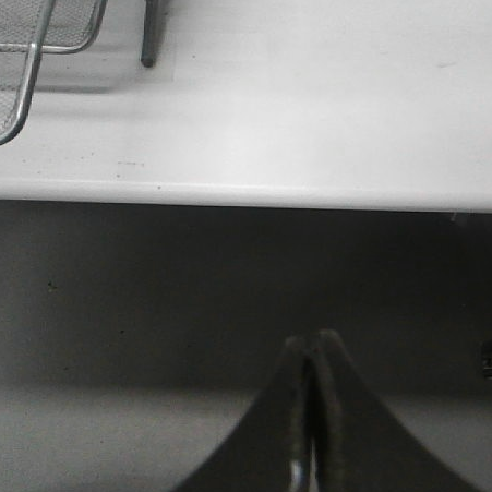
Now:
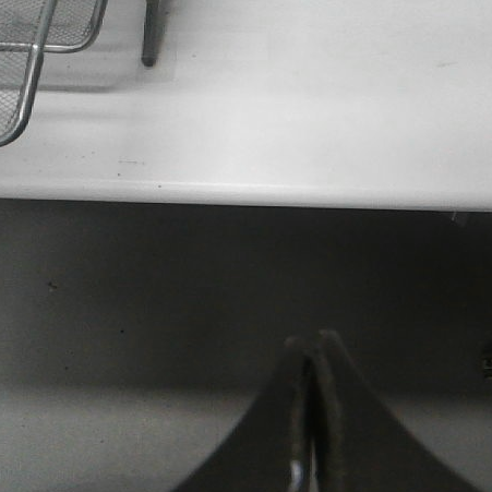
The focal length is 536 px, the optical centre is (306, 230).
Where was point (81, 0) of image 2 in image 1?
[80, 1]
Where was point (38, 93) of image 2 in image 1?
[36, 93]
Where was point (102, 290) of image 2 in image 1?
[101, 291]
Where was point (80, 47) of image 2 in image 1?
[79, 48]
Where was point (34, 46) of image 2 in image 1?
[32, 46]
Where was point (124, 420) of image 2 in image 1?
[124, 421]
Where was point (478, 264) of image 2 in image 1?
[478, 264]
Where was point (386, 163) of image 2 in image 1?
[387, 164]
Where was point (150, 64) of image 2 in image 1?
[149, 65]
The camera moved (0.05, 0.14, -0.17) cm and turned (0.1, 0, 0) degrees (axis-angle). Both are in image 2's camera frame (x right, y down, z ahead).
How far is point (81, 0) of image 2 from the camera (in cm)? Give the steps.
Match in image 1: (80, 1)
Lens distortion: small
Corrected for the turn = (80, 1) rotated by (-0.1, 0, 0) degrees = (80, 2)
Shift in y = 2 − 0 = 2 px, too small to triangulate
Depth by eye ≈ 45.7 cm
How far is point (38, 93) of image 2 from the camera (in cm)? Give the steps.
Match in image 1: (36, 93)
Lens distortion: small
Corrected for the turn = (36, 93) rotated by (-0.1, 0, 0) degrees = (36, 94)
Shift in x = 36 − 38 = -2 px, too small to triangulate
Depth by eye ≈ 42.9 cm
